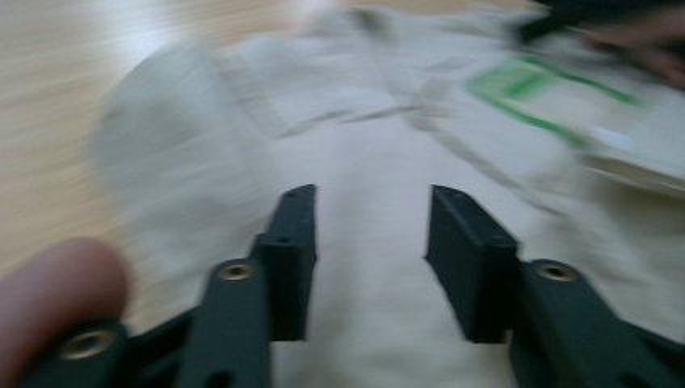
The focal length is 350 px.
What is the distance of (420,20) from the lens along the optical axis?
34.1 centimetres

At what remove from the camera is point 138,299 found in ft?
0.43

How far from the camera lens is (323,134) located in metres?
0.21

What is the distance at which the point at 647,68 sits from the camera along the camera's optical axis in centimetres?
30.1

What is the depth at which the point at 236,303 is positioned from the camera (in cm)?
6.1

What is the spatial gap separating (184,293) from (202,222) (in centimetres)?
4.1

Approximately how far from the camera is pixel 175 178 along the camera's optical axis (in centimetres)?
17.9

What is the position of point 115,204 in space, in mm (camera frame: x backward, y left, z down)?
(-170, 111, 5)

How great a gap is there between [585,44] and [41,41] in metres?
0.47

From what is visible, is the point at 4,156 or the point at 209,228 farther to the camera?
the point at 4,156

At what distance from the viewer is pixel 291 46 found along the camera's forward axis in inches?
11.07

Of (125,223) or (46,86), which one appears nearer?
(125,223)

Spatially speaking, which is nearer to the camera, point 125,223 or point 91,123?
point 125,223

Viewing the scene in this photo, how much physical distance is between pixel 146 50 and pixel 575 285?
0.32 meters

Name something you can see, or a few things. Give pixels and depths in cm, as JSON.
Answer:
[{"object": "fabric", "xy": [356, 130], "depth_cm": 21.8}]

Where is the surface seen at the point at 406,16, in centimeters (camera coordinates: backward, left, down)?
(-33.9, -6.2, -17.2)

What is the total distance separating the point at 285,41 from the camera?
0.942 feet

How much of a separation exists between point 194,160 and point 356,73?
0.14 m
